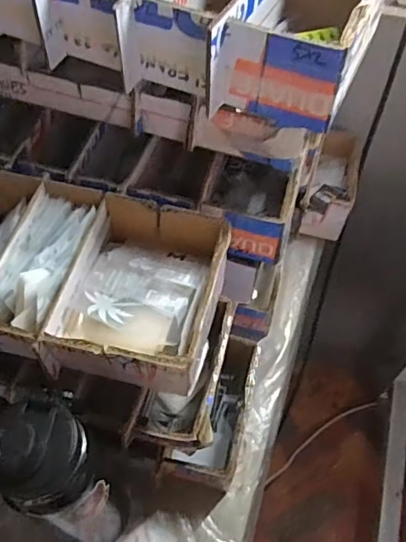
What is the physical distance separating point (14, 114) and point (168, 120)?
0.271m

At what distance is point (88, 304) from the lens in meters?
0.472

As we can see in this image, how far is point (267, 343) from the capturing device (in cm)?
67.3

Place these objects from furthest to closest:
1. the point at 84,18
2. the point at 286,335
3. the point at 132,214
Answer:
the point at 286,335 → the point at 132,214 → the point at 84,18

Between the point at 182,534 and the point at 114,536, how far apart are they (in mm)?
73

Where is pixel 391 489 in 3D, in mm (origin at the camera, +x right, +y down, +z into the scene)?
(410, 476, 1092)

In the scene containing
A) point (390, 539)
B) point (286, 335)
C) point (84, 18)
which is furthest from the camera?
point (390, 539)

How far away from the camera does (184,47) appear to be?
0.418 metres

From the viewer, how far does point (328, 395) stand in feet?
4.592

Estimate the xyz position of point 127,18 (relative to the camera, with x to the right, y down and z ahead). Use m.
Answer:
(-0.059, -0.196, 0.401)

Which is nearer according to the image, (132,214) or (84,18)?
(84,18)

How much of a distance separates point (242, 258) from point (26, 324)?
9.30 inches

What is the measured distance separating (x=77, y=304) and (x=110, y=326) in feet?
0.123

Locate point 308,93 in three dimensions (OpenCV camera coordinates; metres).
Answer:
(0.083, -0.139, 0.403)

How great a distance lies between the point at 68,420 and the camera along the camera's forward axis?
0.365 metres

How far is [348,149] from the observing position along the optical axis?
799mm

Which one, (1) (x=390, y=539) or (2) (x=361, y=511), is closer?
(1) (x=390, y=539)

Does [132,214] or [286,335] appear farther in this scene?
[286,335]

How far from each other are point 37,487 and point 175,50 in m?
0.349

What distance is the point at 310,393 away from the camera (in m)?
1.383

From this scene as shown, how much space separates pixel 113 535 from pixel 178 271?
299mm

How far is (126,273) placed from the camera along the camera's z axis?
496 millimetres

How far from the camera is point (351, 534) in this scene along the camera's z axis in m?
1.248
